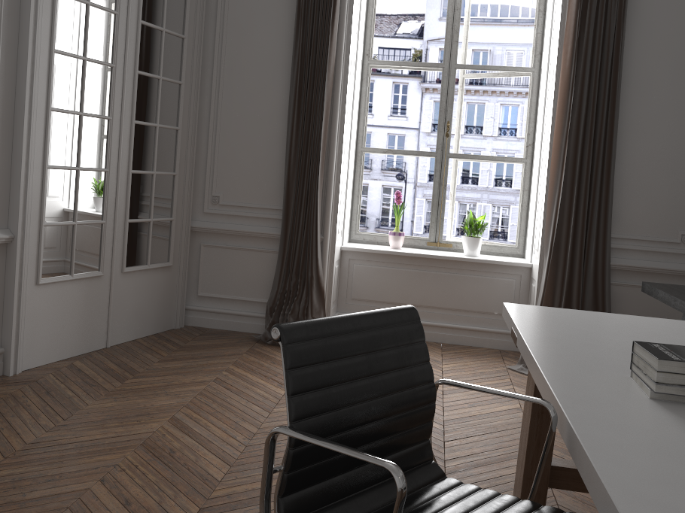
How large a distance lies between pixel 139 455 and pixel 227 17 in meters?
3.36

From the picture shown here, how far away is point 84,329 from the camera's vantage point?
4.22 metres

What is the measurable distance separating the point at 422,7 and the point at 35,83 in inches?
225

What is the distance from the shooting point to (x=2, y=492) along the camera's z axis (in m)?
2.48

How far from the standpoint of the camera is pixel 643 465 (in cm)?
128

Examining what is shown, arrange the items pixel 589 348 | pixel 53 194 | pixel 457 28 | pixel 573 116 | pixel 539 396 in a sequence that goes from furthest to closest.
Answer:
1. pixel 457 28
2. pixel 573 116
3. pixel 53 194
4. pixel 539 396
5. pixel 589 348

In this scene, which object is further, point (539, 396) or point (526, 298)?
point (526, 298)

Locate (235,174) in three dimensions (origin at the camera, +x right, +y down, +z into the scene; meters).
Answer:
(-0.82, -0.63, 5.06)

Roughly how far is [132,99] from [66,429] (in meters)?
2.21

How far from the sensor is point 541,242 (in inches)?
189

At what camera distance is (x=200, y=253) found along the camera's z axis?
514 centimetres

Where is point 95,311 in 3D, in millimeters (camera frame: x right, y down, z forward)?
(-1588, 353, 4288)

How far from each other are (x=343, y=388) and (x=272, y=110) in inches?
149

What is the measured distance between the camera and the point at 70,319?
4101mm

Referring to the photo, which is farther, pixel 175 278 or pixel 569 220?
pixel 175 278

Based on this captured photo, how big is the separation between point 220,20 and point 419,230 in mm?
4234

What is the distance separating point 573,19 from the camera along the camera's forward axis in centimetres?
450

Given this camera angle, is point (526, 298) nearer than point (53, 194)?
No

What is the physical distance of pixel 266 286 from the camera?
16.8 ft

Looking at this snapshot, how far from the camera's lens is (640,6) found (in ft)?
14.8

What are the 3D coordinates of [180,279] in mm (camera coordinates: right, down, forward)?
(-1226, 172, 5038)

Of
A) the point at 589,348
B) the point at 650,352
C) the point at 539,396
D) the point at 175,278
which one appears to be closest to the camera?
the point at 650,352

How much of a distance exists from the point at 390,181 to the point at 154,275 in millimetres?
4242
